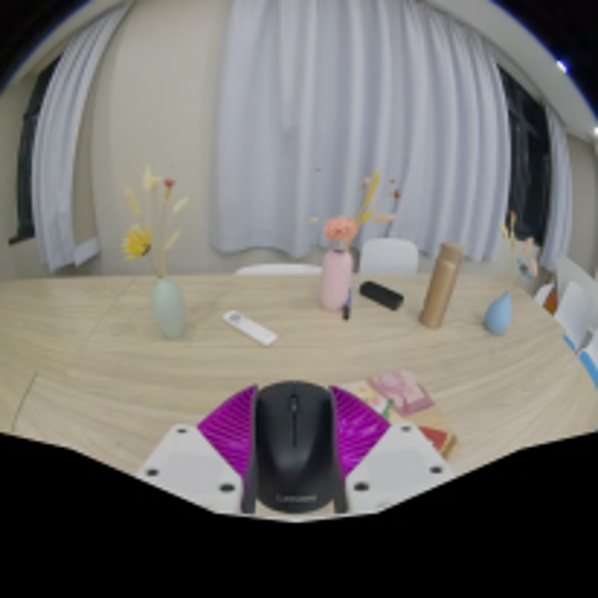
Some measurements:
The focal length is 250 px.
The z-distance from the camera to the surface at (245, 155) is 90.1 centimetres.
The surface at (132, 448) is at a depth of 26.0 centimetres.
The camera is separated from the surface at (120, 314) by 53.9 centimetres.
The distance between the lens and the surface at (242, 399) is 12.8 centimetres.
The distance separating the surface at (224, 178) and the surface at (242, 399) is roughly 98.6 centimetres.
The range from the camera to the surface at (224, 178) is 91.1 centimetres.
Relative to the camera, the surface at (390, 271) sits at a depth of 122.7 centimetres.
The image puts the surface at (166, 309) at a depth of 43.7 centimetres.
